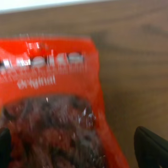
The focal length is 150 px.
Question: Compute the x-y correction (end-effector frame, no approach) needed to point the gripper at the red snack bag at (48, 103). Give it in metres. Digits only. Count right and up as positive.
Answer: -0.016, 0.010

